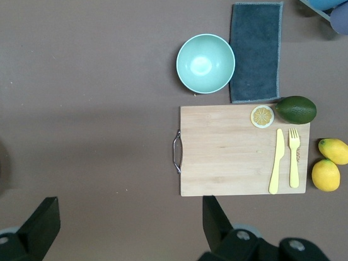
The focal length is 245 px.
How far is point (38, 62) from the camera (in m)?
0.60
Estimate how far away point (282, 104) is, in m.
0.56
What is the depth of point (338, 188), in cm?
64.1
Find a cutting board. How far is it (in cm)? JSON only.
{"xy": [228, 148], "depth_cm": 61.9}
